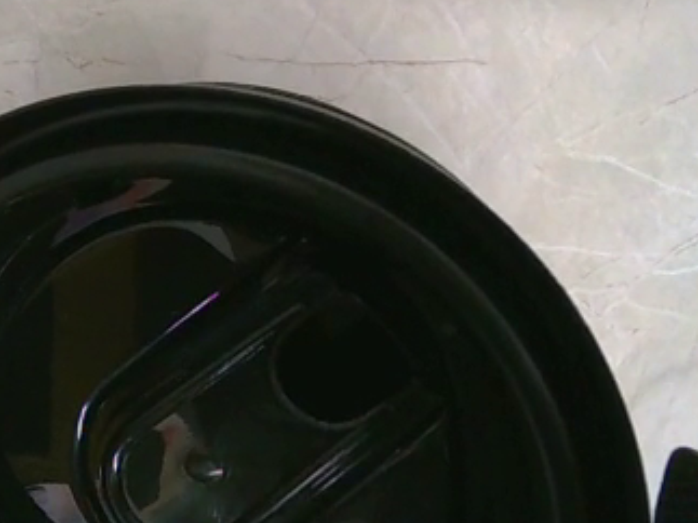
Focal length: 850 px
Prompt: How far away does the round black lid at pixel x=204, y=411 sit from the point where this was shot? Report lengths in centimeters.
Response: 10.6 cm

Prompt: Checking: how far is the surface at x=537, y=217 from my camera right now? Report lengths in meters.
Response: 0.169 m

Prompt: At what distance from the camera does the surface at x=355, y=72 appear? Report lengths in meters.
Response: 0.154 m

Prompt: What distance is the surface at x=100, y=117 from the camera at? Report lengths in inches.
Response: 3.5 in

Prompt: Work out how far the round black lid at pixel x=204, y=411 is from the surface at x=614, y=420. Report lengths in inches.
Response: 1.9 in

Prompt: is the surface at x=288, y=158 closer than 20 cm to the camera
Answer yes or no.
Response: yes

